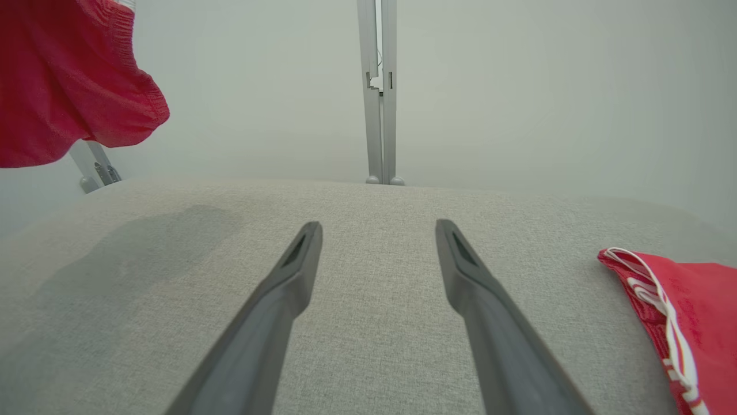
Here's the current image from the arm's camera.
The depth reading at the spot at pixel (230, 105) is 77.2 centimeters.
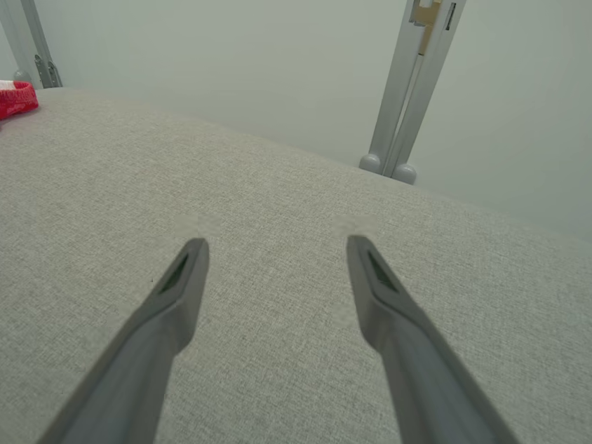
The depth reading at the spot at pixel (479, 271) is 27.9 centimeters.
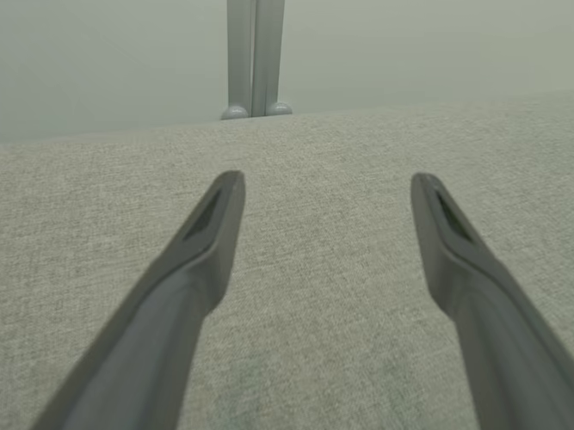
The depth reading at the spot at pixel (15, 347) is 14.4 centimeters.
